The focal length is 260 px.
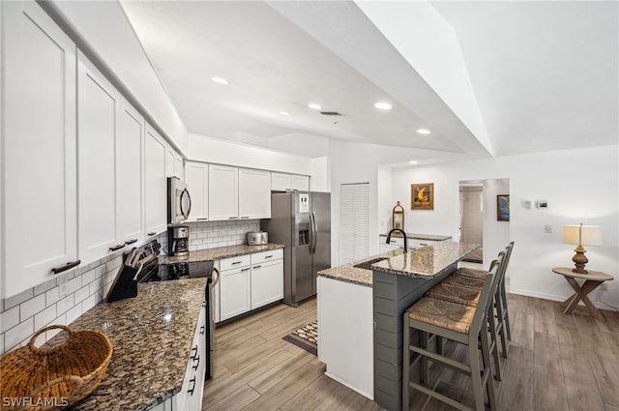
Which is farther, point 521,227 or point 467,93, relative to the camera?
point 521,227

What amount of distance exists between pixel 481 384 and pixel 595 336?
247 centimetres

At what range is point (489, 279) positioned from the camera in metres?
1.62

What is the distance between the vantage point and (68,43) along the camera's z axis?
3.04 feet

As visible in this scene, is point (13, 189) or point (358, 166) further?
point (358, 166)

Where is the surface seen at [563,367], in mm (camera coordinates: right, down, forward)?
(2324, 1488, 2398)

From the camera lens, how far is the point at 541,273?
4.03 meters

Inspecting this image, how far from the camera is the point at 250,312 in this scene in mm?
3621

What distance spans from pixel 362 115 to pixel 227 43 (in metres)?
1.45

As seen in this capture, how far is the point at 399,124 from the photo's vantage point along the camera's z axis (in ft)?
9.30

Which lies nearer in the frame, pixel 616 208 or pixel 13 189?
pixel 13 189

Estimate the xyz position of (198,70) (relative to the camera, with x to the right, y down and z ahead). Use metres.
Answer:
(-0.98, -1.19, 2.31)

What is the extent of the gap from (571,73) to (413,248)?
314 centimetres

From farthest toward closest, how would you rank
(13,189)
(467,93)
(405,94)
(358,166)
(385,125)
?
(358,166) → (385,125) → (467,93) → (405,94) → (13,189)

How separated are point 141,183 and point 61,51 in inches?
35.0

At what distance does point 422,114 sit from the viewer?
2.15m

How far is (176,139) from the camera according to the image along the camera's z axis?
101 inches

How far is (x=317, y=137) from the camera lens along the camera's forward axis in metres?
5.11

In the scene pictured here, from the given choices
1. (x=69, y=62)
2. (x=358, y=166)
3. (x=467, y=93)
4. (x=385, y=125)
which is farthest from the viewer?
(x=358, y=166)

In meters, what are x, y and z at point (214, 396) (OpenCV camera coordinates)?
(-0.76, 1.52, 2.09)

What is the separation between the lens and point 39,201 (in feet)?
2.54

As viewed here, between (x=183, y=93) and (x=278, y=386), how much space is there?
360cm

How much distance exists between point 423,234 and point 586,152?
2.53 m
